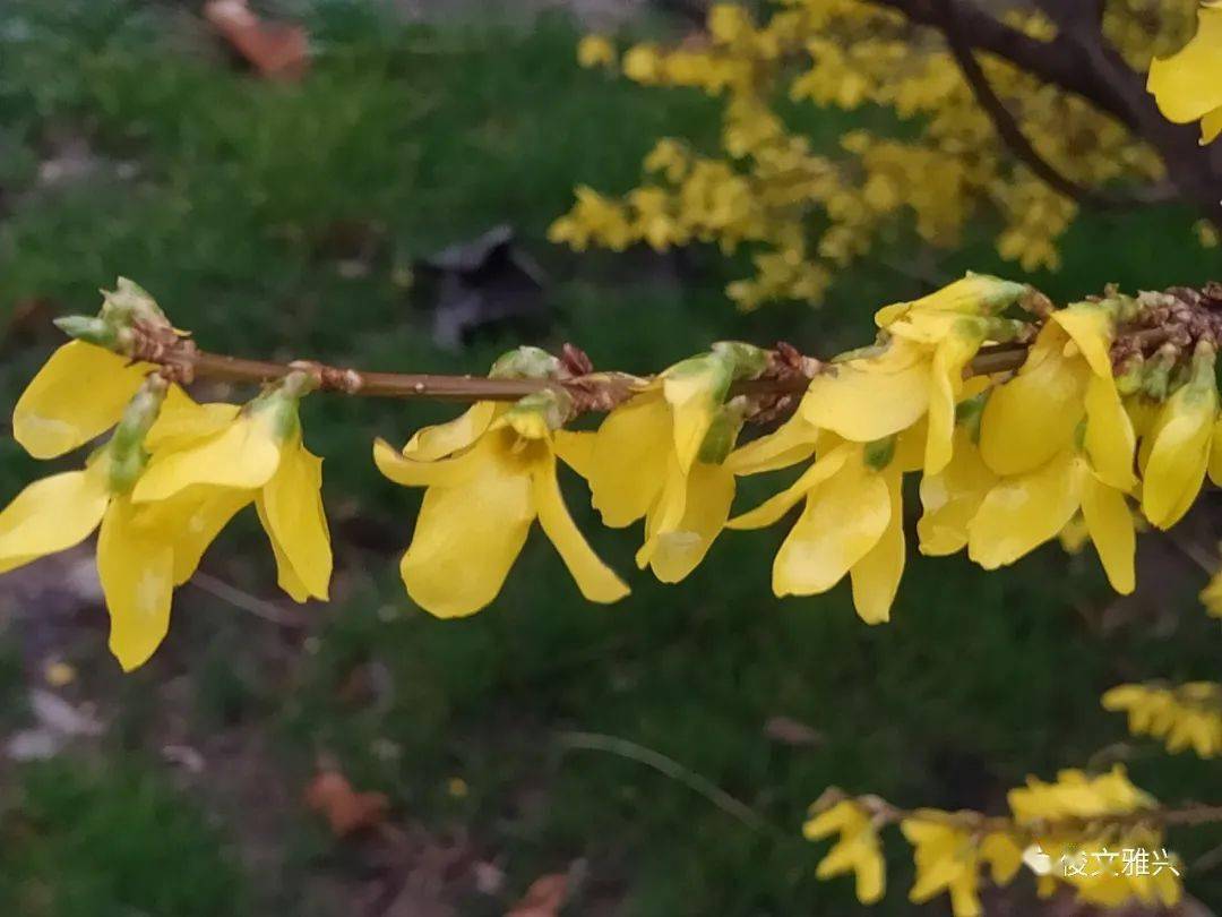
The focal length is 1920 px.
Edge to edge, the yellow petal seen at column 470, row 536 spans 0.5 inches.
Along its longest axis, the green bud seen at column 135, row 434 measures 0.6 inches.
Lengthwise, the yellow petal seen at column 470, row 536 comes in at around 0.8 inches.
